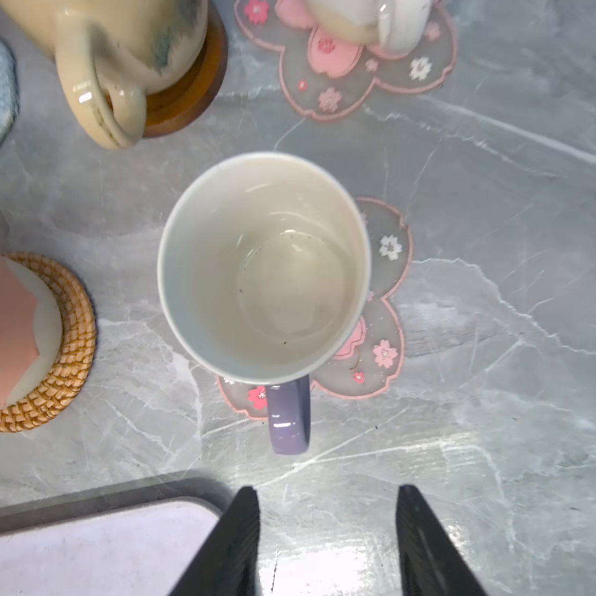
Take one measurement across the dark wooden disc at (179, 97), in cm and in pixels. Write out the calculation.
Actual span ~ 8.2 cm
Edge pixels: (154, 137), (225, 30)
Apparent span = sqrt((225 - 154)**2 + (137 - 30)**2) = 128 px
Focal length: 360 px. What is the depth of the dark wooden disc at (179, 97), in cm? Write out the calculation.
Distance = focal length * actual span / apparent span = 360 * 8.2 / 128 = 23.1 cm
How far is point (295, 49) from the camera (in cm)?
24.5
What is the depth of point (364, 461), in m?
0.224
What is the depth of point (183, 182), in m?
0.244
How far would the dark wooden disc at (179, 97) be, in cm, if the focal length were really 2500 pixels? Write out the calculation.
Distance = focal length * actual span / apparent span = 2500 * 8.2 / 128 = 160.2 cm
